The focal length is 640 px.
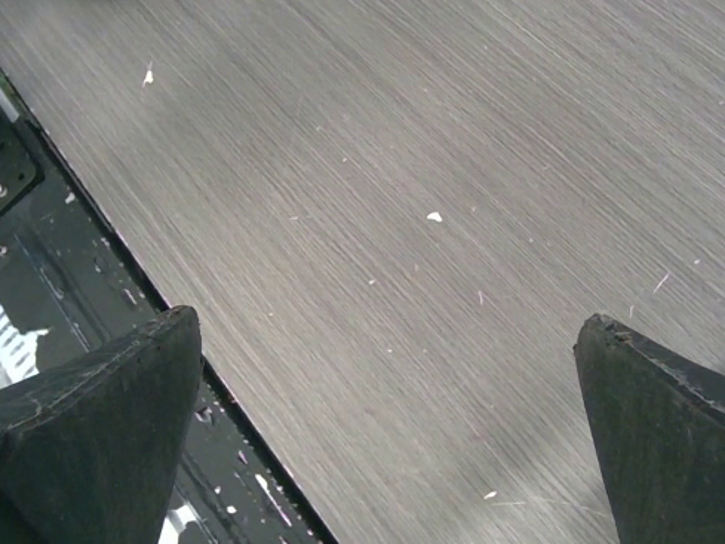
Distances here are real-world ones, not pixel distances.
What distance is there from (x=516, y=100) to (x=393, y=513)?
0.954ft

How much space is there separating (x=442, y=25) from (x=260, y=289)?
0.24m

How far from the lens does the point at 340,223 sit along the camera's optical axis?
0.47m

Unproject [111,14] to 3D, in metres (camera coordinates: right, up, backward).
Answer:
(-0.221, 0.229, -0.569)

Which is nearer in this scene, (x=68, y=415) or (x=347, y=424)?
(x=68, y=415)

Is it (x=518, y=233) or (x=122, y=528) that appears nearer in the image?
(x=122, y=528)

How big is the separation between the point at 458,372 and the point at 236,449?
0.541ft

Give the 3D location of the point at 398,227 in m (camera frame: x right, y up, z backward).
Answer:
(0.026, 0.032, -0.451)

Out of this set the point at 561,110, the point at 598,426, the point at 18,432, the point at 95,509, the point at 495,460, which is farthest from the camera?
the point at 561,110

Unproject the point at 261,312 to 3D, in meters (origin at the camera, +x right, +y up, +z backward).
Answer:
(-0.072, -0.028, -0.471)

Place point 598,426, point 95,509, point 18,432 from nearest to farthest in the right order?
point 18,432
point 95,509
point 598,426

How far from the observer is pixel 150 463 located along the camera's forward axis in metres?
0.12

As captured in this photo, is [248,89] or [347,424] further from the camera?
[248,89]

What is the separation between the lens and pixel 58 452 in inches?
3.55

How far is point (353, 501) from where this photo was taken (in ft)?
1.39

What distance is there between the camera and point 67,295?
0.52 meters

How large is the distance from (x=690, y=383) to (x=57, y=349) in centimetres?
50.6

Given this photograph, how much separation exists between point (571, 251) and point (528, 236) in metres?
0.03

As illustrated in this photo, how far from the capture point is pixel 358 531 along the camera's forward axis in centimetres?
42.0

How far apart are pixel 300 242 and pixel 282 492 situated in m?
0.17

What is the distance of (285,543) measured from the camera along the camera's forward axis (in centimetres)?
43.3

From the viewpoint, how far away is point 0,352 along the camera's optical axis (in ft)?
1.74

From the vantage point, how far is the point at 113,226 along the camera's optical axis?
1.722 feet
